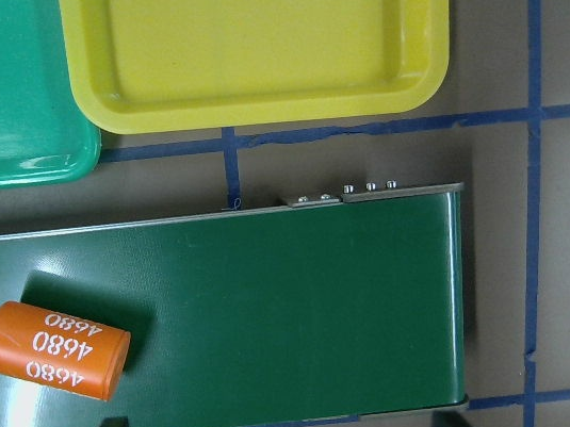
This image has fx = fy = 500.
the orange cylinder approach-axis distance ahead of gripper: 0.15 m.
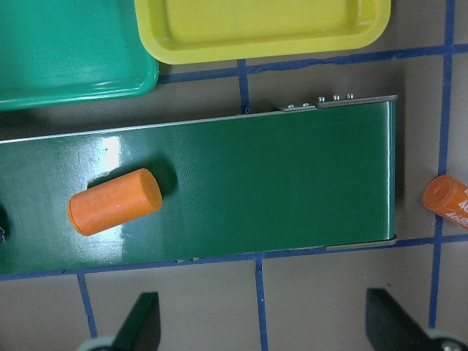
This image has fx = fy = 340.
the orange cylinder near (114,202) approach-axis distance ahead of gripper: 0.18 m.
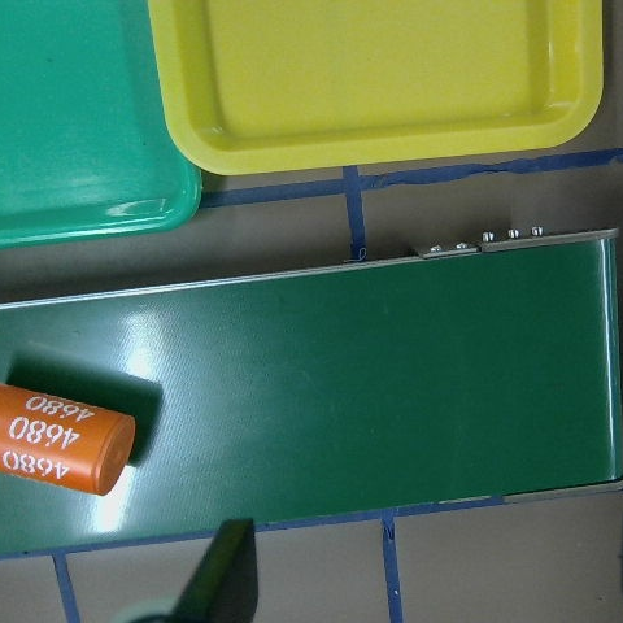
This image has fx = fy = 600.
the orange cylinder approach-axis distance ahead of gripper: 0.17 m.
